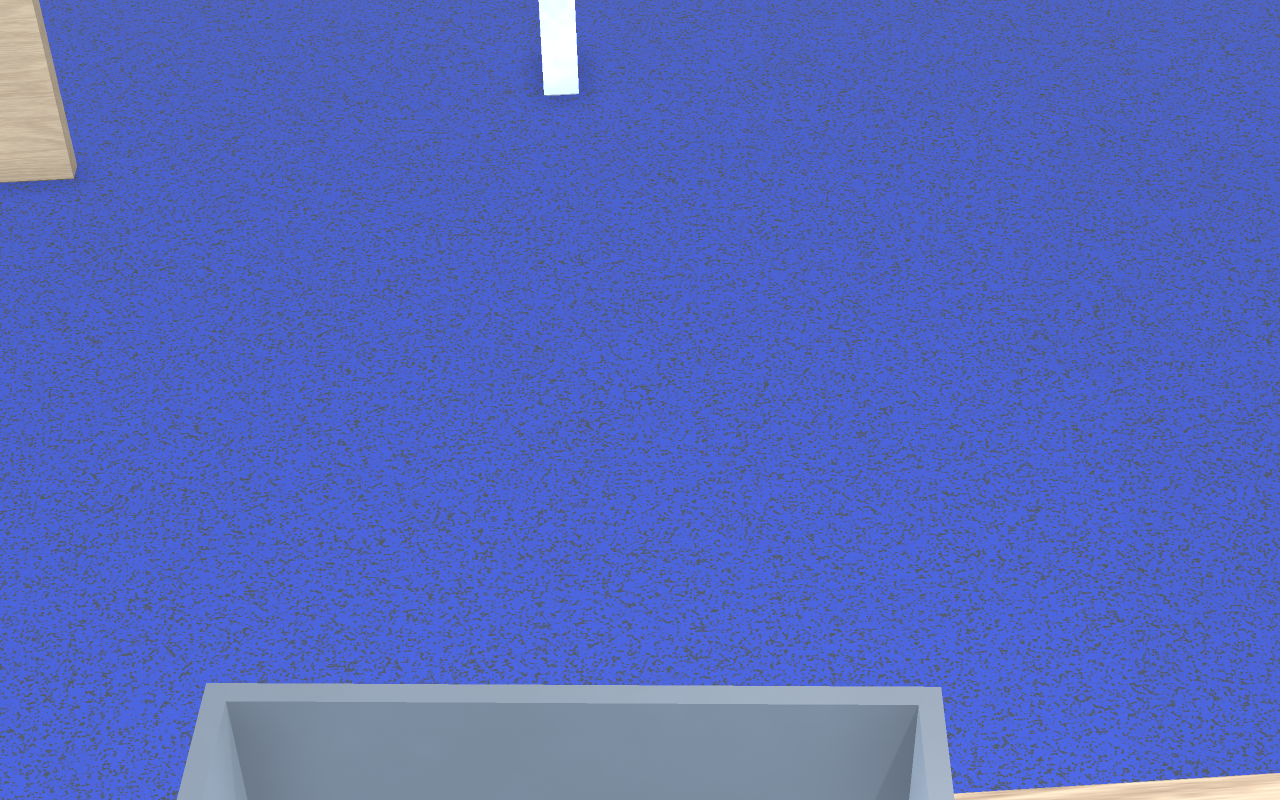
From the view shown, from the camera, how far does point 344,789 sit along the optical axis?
2.832ft

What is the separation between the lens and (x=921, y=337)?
248.0 cm

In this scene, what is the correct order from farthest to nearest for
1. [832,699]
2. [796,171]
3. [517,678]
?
1. [796,171]
2. [517,678]
3. [832,699]

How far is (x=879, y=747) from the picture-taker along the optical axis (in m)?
0.838

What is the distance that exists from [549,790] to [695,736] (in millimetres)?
71

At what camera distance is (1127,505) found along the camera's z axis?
2.243 m

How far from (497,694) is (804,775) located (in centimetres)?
13.3

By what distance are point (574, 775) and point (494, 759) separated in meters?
0.034

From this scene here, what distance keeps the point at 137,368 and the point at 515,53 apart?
2.777ft

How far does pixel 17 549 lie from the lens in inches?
87.54

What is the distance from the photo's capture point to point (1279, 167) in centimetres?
275.0

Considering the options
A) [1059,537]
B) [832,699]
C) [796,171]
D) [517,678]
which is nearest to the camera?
[832,699]

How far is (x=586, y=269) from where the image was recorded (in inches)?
102.41

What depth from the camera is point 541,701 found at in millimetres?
826

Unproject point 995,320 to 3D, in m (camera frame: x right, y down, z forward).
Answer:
(0.436, -0.097, 2.503)

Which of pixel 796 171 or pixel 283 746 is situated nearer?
pixel 283 746

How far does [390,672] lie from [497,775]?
123.9 centimetres

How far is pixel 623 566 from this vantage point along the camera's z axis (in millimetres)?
2185

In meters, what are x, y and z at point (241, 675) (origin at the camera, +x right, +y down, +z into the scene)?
(-0.405, 0.280, 2.074)

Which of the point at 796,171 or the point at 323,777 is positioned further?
the point at 796,171

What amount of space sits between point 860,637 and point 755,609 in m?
0.114

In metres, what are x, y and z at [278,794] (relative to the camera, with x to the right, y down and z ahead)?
(-0.153, 0.167, 0.866)

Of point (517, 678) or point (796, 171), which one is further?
point (796, 171)
